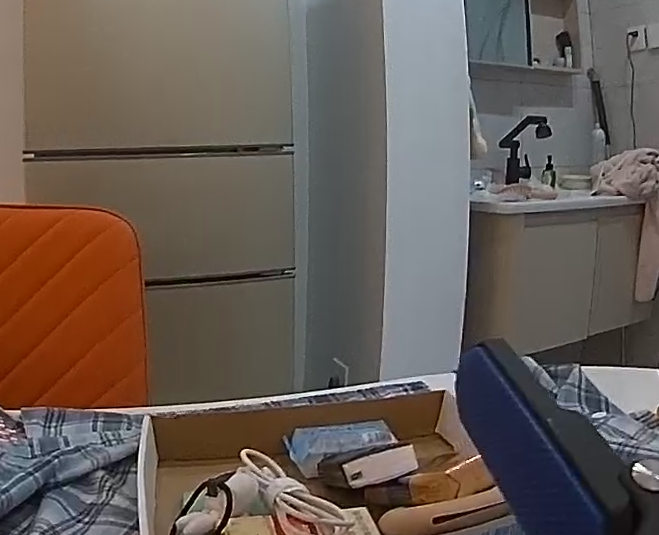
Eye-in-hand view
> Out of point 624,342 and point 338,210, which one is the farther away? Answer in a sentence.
Point 624,342 is the farther one.
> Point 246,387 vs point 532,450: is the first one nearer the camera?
No.
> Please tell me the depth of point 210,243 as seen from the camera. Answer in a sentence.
The camera is 114.1 cm from point 210,243.
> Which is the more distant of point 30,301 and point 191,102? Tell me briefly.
point 191,102
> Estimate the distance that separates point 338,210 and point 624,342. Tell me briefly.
131.0 cm
